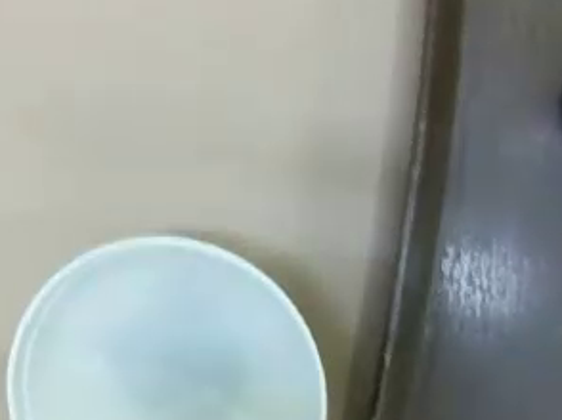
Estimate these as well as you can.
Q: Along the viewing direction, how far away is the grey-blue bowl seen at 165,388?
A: That's 27.3 centimeters.
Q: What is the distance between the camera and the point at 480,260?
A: About 26.7 centimeters from the camera.
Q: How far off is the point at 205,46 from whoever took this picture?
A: About 27.4 centimeters.
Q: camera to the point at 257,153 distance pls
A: 27.3 centimeters.
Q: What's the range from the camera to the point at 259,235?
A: Estimated at 27.3 centimeters.
